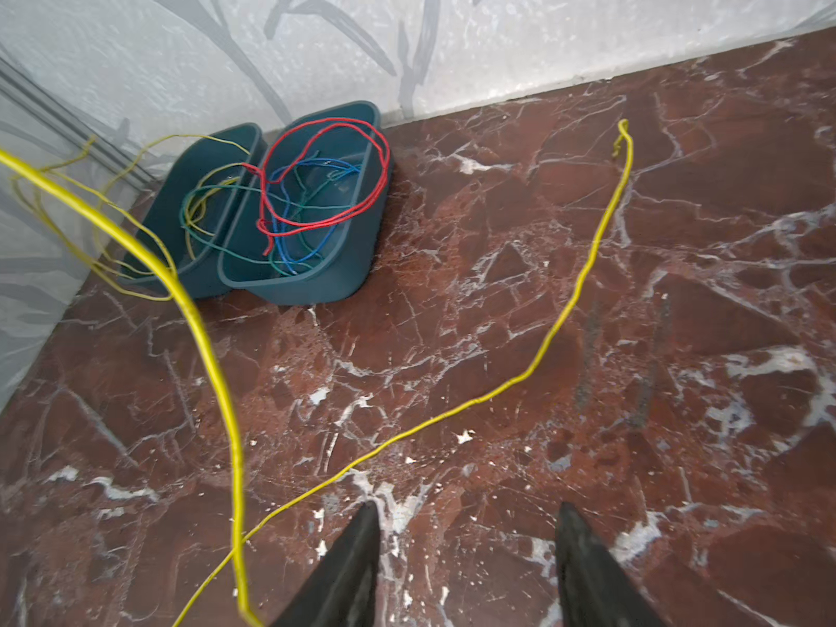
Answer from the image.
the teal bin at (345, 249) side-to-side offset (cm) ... left 11.0
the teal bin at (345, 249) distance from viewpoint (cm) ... 34.1
